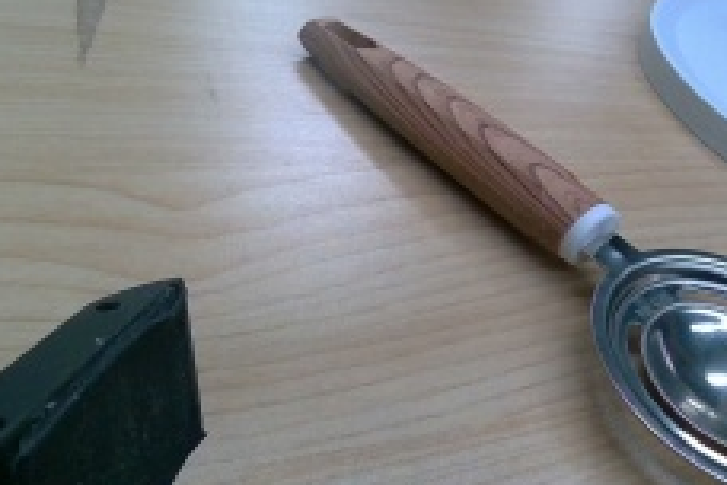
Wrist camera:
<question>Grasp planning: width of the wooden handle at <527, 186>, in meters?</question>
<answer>0.02 m or so.</answer>
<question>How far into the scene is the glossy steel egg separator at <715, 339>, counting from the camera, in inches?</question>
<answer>The camera is 6 in from the glossy steel egg separator at <715, 339>.</answer>
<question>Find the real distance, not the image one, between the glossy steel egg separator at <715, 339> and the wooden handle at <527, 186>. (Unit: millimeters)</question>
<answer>Approximately 59 mm.</answer>
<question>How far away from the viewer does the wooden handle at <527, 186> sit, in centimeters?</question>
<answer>18 cm.</answer>
